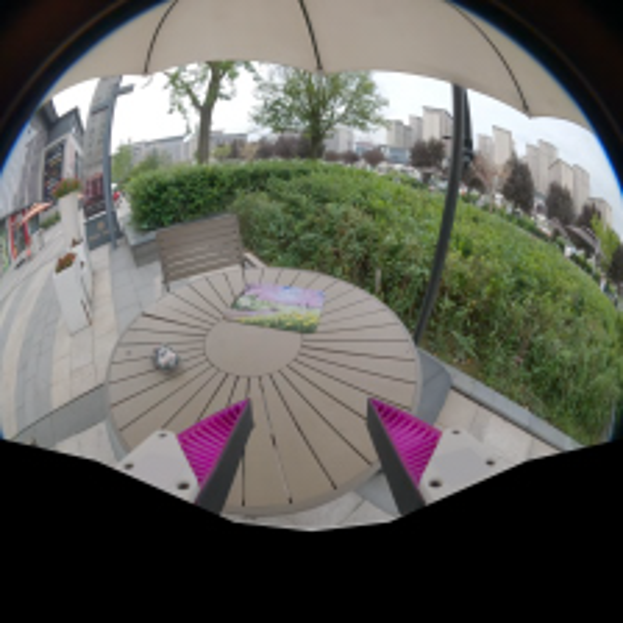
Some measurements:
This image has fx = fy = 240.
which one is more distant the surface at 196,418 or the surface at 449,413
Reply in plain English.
Looks like the surface at 449,413.

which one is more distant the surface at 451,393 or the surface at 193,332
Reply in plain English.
Looks like the surface at 451,393.

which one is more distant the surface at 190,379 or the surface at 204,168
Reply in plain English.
Looks like the surface at 204,168.

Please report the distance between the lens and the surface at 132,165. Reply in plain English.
3.43 m.

